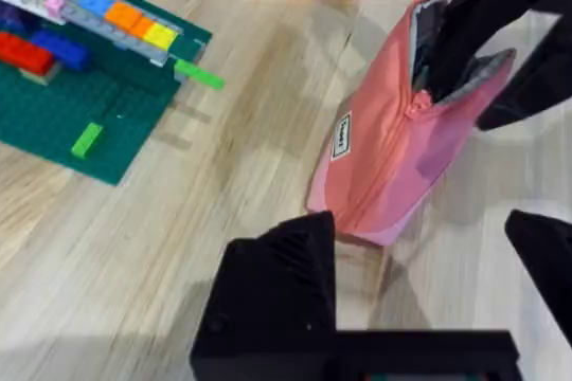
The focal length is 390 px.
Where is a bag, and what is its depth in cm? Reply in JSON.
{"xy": [401, 133], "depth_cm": 24.9}
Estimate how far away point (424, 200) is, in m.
0.35
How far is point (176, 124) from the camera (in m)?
0.29
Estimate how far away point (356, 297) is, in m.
0.29
